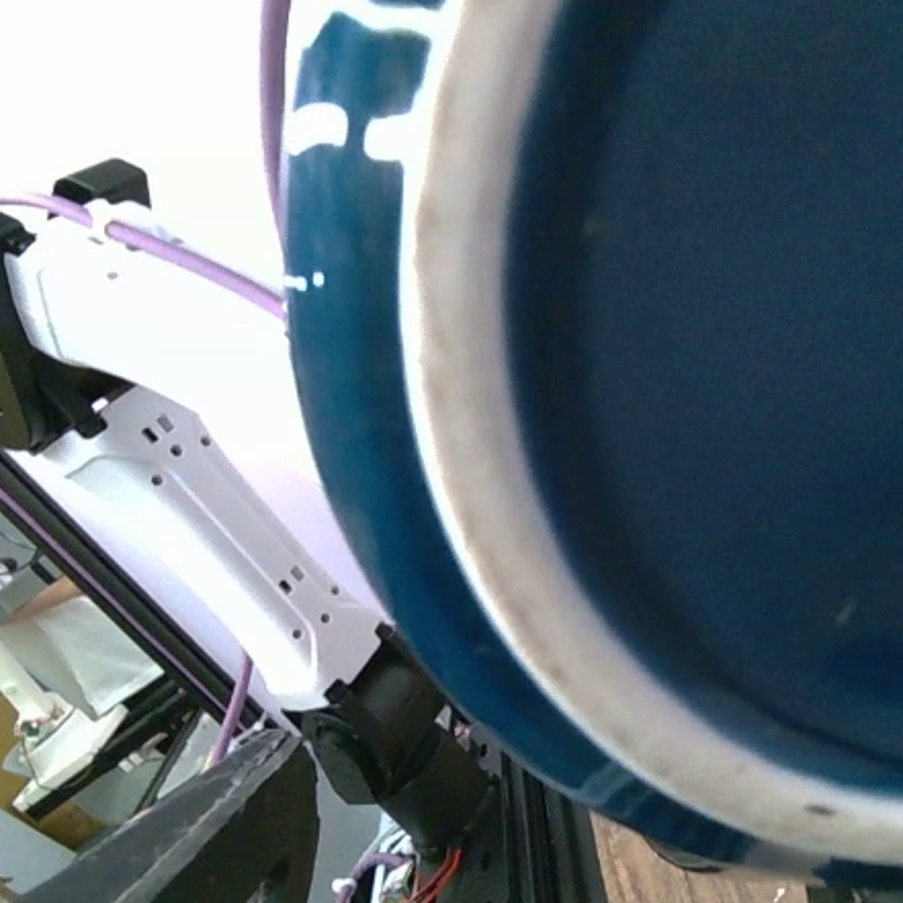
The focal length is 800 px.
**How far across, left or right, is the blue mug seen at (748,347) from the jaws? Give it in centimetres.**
Right: 1.0 cm

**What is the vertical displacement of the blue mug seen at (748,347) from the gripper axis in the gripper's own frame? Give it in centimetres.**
Up: 6.0 cm

